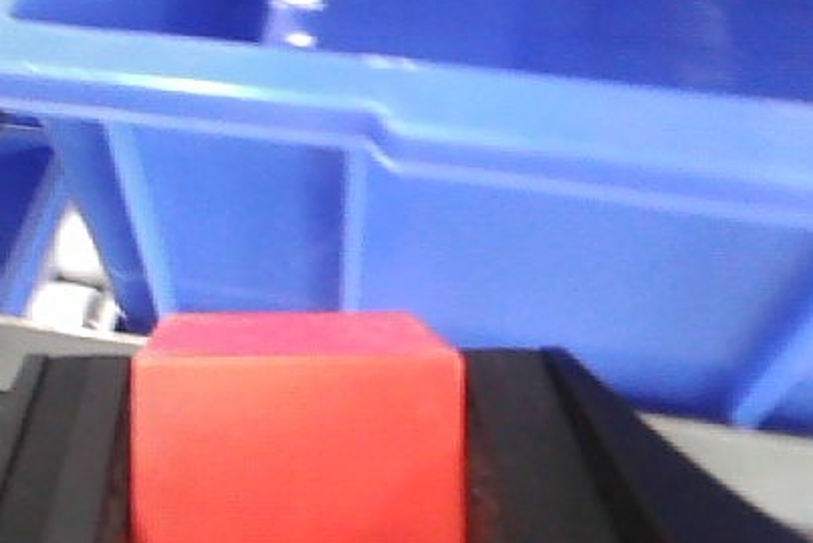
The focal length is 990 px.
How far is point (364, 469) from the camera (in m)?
0.096
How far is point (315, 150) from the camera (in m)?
0.272
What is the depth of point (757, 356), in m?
0.318
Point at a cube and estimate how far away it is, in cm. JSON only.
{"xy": [295, 507], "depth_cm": 9.6}
